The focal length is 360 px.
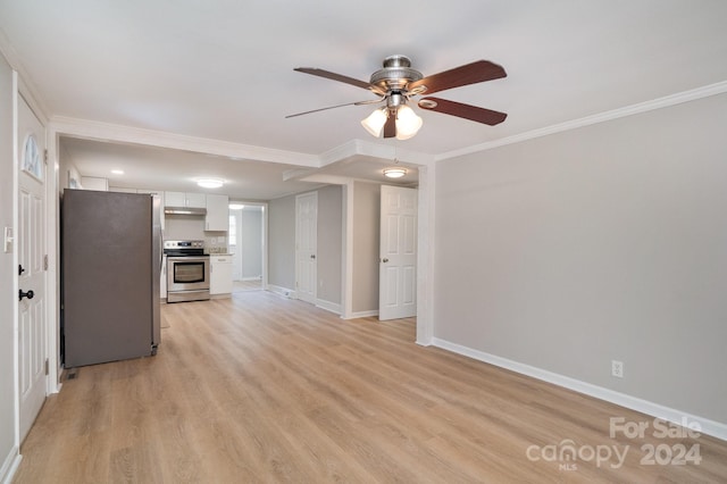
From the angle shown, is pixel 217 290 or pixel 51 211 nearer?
pixel 51 211

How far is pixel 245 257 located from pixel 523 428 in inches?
369

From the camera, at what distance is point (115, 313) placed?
372 centimetres

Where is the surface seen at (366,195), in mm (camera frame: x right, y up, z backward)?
(47, 756, -5961)

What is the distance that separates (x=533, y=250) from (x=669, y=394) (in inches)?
56.3

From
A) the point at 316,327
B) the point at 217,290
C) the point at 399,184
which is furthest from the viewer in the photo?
the point at 217,290

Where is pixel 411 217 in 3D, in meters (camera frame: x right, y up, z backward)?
(0.78, 0.40, -5.88)

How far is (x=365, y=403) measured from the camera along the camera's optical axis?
282 centimetres

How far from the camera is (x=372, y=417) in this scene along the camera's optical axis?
2.61 m

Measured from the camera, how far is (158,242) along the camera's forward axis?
405 centimetres

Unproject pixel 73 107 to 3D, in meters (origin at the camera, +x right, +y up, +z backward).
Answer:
(-2.22, 1.03, -2.78)

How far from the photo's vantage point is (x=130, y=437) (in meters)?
2.31

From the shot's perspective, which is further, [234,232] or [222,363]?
[234,232]

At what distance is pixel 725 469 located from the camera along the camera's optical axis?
203cm

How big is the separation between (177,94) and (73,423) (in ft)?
7.77

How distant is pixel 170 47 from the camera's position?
1.89 metres

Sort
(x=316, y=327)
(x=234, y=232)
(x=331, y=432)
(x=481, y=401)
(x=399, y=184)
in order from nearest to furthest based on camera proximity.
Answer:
1. (x=331, y=432)
2. (x=481, y=401)
3. (x=316, y=327)
4. (x=399, y=184)
5. (x=234, y=232)

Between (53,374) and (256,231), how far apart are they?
25.9ft

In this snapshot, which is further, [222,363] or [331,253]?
[331,253]

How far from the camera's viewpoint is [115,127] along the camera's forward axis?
318cm

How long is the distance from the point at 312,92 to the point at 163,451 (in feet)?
7.93

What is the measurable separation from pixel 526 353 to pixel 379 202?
3342 mm

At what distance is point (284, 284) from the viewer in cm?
792
